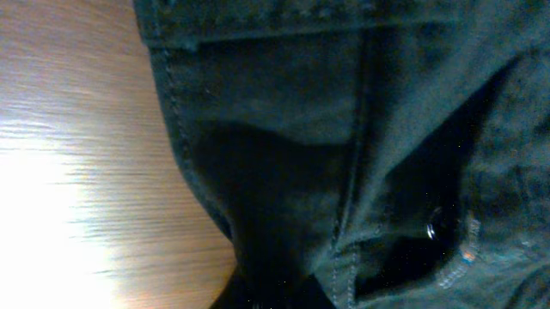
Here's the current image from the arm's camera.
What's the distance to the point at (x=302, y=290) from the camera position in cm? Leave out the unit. 6.1
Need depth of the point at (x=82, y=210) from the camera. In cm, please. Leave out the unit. 9.6
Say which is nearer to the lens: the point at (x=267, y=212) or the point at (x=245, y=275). point at (x=245, y=275)
